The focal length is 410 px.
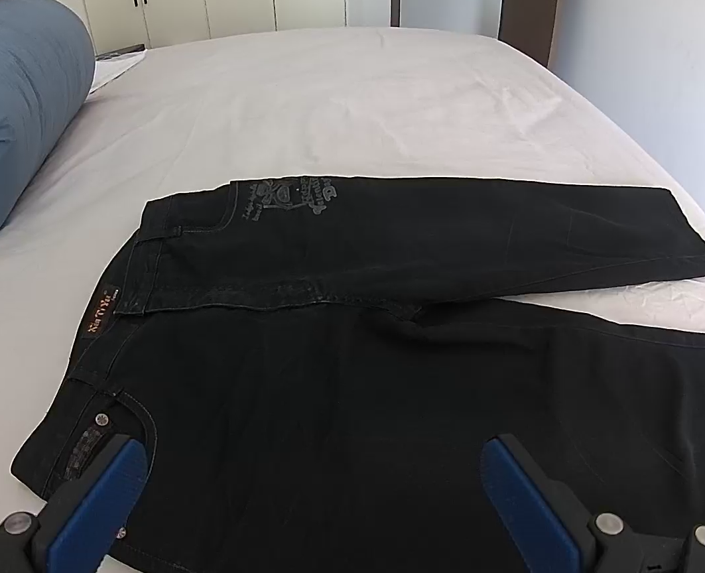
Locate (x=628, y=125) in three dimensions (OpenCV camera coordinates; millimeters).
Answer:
(1653, -971, 1873)

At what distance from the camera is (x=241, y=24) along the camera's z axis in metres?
2.551

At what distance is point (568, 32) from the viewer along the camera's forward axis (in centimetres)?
216.6

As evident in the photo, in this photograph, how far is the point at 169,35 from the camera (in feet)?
8.398

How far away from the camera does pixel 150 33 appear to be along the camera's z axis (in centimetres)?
252.8

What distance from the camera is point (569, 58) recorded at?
2264mm

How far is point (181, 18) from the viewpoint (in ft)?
8.114

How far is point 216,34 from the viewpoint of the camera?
2600 millimetres

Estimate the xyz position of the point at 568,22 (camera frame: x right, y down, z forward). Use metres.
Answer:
(1.562, -1.854, 2.122)

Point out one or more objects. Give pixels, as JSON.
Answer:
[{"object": "white bed", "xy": [312, 111]}]

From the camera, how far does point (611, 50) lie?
1.807m
